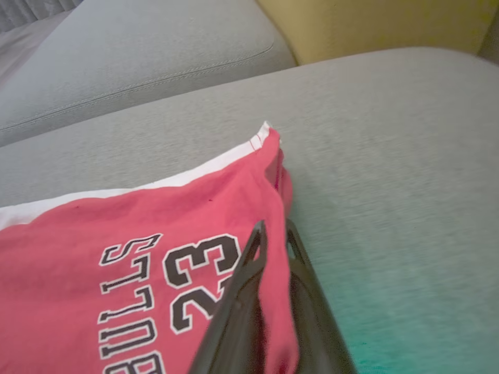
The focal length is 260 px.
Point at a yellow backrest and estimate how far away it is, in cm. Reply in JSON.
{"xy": [332, 29], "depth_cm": 36.7}
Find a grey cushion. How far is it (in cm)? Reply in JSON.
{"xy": [133, 52], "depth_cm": 42.6}
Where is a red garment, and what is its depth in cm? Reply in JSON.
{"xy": [80, 292], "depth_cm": 11.4}
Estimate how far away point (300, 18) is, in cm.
41.2
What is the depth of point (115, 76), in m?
0.404
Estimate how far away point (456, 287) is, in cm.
11.6
